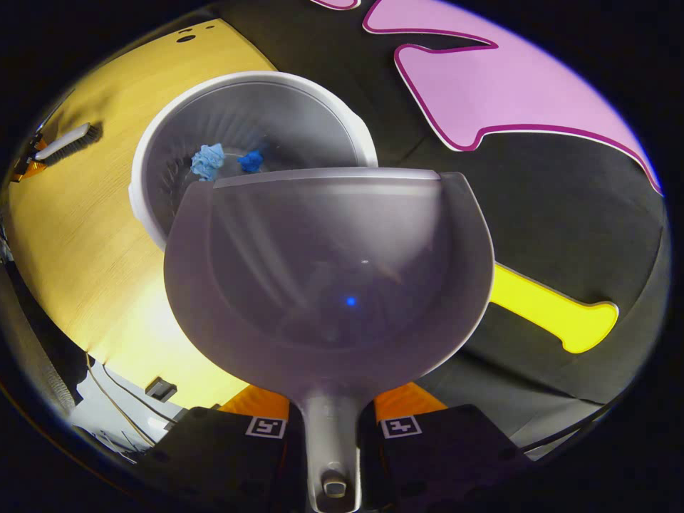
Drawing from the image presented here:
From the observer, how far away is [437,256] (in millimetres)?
155

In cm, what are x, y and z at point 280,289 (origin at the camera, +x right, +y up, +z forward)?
(-4.2, -2.6, 15.1)

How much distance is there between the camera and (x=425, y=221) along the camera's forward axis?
15.6 cm

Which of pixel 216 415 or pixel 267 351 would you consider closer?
pixel 216 415

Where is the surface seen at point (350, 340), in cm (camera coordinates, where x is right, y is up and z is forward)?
(0.6, -6.3, 14.3)

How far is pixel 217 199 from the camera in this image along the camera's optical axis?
0.147 meters

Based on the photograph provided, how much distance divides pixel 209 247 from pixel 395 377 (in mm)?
154

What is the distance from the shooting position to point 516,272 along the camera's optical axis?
0.238 meters

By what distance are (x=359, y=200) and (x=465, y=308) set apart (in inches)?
4.13

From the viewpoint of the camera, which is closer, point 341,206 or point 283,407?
point 283,407

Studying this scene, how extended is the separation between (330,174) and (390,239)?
0.065m

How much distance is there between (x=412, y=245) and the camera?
0.514ft

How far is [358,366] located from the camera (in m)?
0.117

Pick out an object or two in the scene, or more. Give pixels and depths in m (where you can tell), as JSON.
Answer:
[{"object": "small black box", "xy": [161, 388]}, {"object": "grey dustpan", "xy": [327, 278], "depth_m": 0.155}, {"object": "broom", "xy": [66, 142]}]

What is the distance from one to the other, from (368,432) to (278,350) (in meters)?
0.084

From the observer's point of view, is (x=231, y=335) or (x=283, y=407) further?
(x=231, y=335)

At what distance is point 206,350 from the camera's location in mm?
94

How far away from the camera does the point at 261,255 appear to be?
0.496ft
